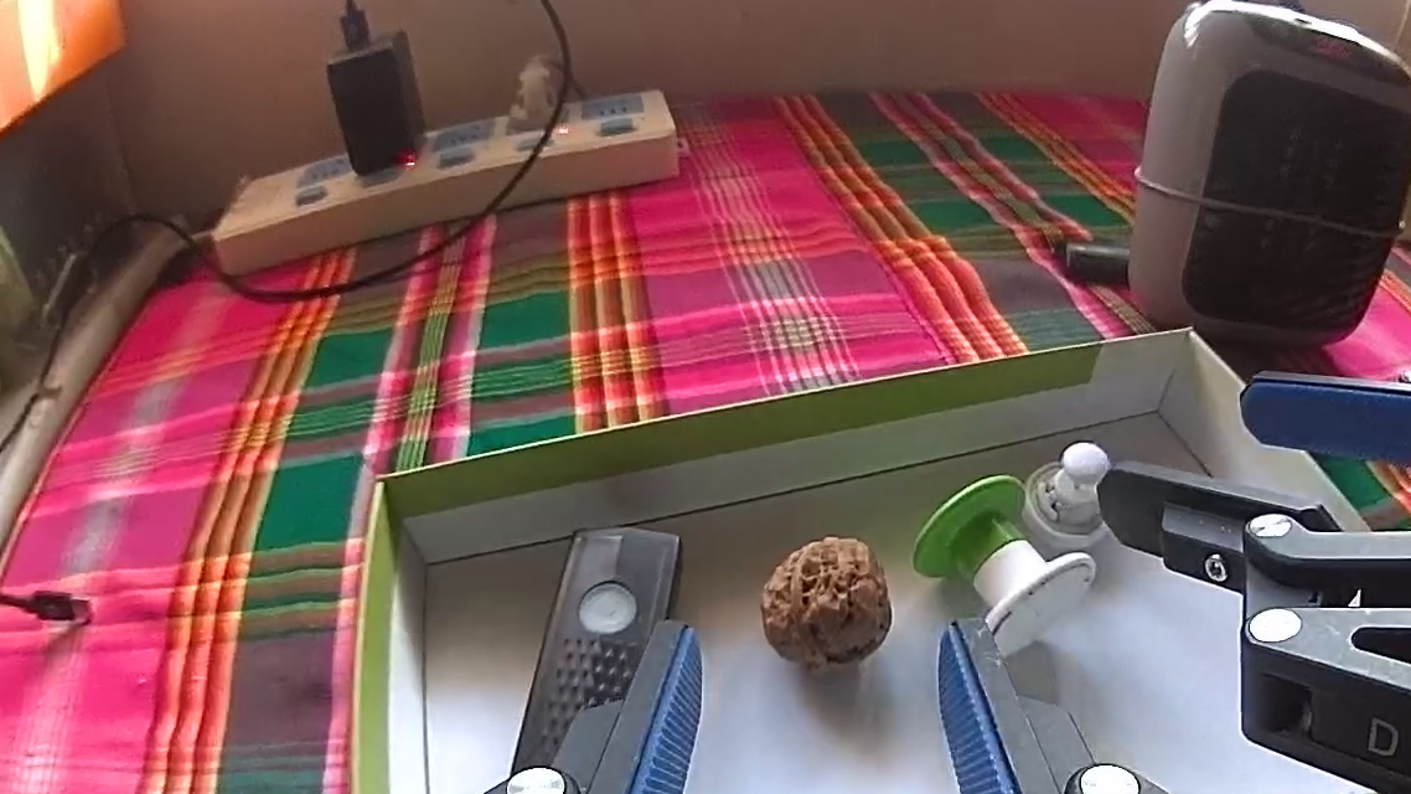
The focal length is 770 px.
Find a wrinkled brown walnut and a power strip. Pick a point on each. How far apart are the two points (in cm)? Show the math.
Wrinkled brown walnut: at (830, 611), depth ≈ 15.6 cm
Power strip: at (616, 140), depth ≈ 33.8 cm
Gap across the image ≈ 20.5 cm
Depth gap = 33.8 - 15.6 = 18.2 cm
Straight-line distance = √(gap across the image² + depth gap²) = √(20.5² + 18.2²) = 27.4 cm
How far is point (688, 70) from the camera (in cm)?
43.3
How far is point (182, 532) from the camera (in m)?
0.19
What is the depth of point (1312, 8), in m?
0.47
